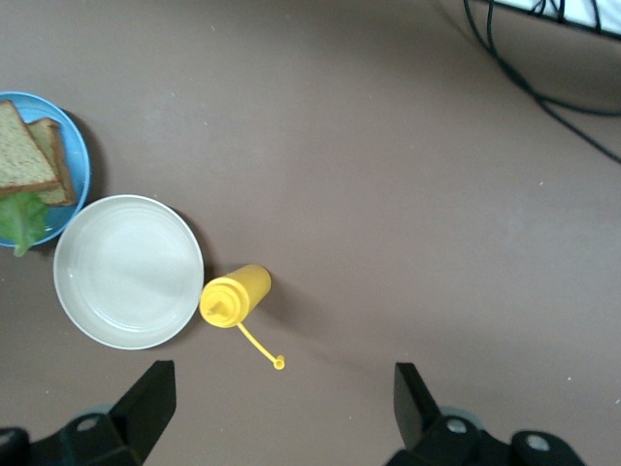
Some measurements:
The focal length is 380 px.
Figure out the distance from the fingertips to the yellow squeeze bottle at pixel 229,296.
[A] 7.5 in
[B] 12.5 in
[C] 2.7 in
[D] 4.5 in
[A]
Looking at the image, is the plate at pixel 128,257 situated on the gripper's left or right?
[A] left
[B] right
[A]
how far in front of the tool tip is the plate at pixel 128,257, along the approach
[A] 9.1 in
[B] 6.4 in
[C] 13.0 in
[D] 18.6 in
[C]
